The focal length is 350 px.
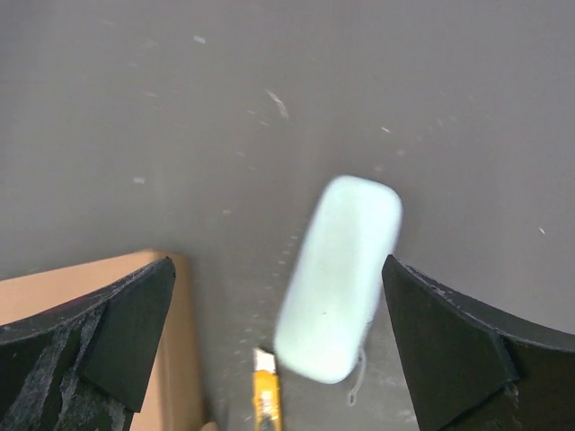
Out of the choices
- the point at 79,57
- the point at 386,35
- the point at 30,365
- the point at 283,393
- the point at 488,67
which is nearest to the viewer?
the point at 30,365

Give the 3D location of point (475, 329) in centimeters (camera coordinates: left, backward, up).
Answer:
(-4.6, -8.5, -2.7)

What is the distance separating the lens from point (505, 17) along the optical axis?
0.38 m

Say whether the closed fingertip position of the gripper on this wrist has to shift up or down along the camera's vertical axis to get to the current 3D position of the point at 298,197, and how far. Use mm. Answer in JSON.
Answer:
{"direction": "up", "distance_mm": 42}

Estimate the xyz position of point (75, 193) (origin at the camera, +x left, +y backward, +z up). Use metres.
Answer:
(0.254, -0.420, 0.030)

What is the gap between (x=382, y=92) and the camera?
383 mm

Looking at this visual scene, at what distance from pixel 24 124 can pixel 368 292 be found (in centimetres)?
48.0

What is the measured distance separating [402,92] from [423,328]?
329 mm

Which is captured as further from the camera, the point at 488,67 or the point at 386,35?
the point at 386,35

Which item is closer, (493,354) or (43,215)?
(493,354)

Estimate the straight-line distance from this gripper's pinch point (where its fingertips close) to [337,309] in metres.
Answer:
0.16

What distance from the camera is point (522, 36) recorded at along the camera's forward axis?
14.60 inches

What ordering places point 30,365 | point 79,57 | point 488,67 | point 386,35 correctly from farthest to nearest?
point 79,57 > point 386,35 > point 488,67 > point 30,365

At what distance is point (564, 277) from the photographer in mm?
315

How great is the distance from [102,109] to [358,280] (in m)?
0.38

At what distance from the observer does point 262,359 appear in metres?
0.34

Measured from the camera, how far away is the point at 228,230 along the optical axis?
0.38 meters

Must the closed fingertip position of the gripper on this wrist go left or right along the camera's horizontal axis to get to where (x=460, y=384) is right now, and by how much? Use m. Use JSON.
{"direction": "right", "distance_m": 0.047}

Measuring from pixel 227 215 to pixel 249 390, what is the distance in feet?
0.58

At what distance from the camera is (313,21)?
417 mm

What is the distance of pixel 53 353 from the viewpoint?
68 mm

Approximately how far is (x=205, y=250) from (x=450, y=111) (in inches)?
11.70

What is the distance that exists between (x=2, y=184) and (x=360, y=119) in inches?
17.71

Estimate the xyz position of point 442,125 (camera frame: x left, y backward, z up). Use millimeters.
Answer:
(-161, -364, 97)

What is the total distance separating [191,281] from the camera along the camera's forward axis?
0.37m

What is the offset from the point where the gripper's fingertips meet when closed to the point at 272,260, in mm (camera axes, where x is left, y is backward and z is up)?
(11, -213, -23)

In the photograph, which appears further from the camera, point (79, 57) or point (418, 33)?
point (79, 57)
